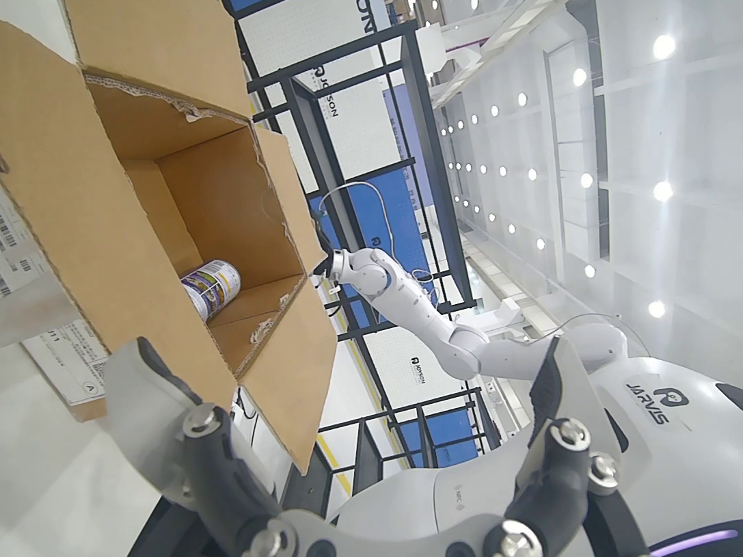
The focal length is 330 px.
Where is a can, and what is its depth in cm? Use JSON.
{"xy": [210, 288], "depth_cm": 41.1}
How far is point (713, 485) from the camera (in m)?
0.292
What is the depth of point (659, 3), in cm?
308.8
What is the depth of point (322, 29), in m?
2.393
